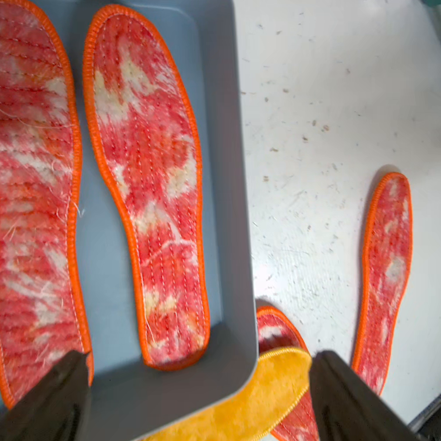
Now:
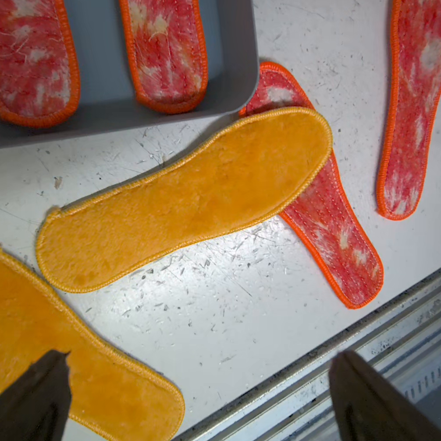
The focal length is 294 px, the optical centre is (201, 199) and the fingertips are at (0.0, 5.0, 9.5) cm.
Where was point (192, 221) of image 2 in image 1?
out of view
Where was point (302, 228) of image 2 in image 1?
[287, 437]
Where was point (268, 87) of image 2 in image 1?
[261, 328]
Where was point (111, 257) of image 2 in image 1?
out of view
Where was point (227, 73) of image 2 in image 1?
[226, 325]
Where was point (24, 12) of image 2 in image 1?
[46, 321]
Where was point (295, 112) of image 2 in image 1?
[284, 352]
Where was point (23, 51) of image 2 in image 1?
[42, 354]
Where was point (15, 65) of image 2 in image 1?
[32, 369]
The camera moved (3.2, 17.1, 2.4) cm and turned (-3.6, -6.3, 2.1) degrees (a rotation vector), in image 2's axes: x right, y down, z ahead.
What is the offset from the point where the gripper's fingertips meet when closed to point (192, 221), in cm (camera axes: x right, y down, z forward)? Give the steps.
Same point in image 1: out of view, so can't triangulate
Depth ≈ 23.0 cm
Right of the camera ≈ -0.8 cm
Down from the camera ≈ 1.6 cm
From the fingertips = (right, down, depth) - fingertips = (-0.8, 1.6, 23.0) - (0.0, 5.0, 9.5) = (-0.8, -3.4, 13.5) cm
Between the fingers? no
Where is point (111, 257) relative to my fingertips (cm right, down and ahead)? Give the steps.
Same point in image 1: out of view, so can't triangulate
Depth ≈ 21.7 cm
Right of the camera ≈ -6.7 cm
Down from the camera ≈ 4.0 cm
From the fingertips = (right, down, depth) - fingertips = (-6.7, 4.0, 21.7) - (0.0, 5.0, 9.5) = (-6.7, -1.0, 12.2) cm
Between the fingers? no
